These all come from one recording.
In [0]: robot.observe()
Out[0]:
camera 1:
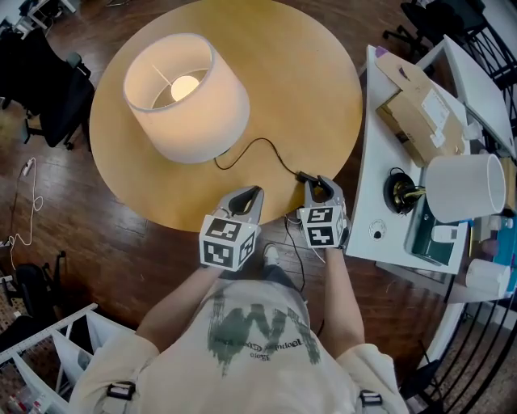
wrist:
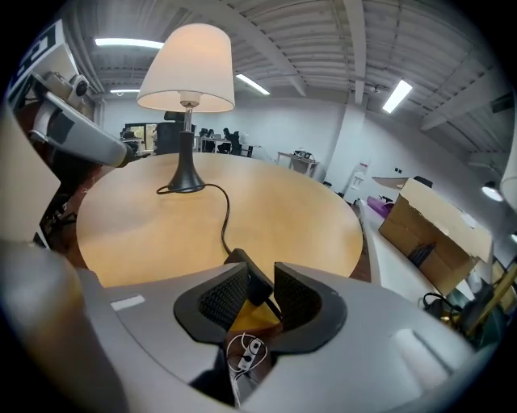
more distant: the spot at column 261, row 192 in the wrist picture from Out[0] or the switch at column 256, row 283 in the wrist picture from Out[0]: the spot at column 261, row 192 in the wrist picture from Out[0]
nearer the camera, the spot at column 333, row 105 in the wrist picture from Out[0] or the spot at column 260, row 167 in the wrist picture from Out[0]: the spot at column 260, row 167 in the wrist picture from Out[0]
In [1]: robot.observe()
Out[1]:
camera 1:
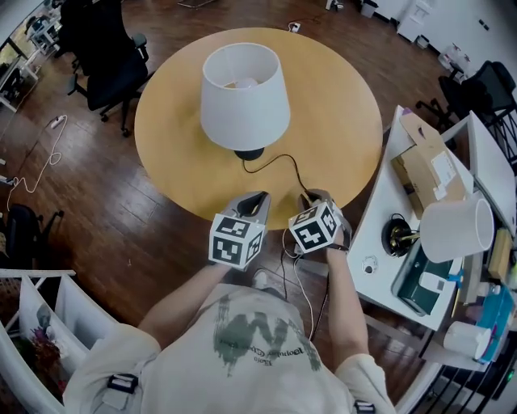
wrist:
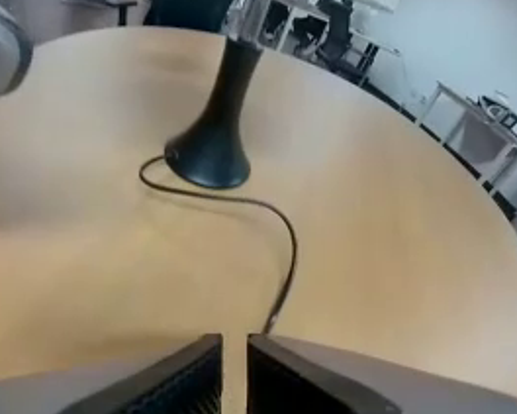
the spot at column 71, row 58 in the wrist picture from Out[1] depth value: 1.3 feet
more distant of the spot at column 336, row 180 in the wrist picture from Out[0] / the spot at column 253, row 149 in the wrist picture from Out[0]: the spot at column 253, row 149 in the wrist picture from Out[0]
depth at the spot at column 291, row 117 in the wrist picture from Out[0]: 11.1 feet
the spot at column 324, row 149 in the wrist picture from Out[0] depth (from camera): 10.4 feet
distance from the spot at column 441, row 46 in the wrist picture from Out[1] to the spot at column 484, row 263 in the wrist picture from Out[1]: 13.5 feet
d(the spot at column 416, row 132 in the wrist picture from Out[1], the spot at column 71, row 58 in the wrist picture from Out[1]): 2.8 feet
